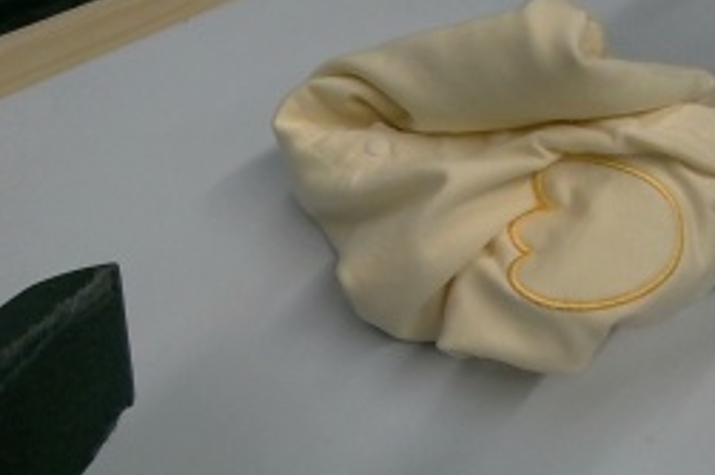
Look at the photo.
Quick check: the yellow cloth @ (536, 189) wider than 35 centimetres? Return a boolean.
False
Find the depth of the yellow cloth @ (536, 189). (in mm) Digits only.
214
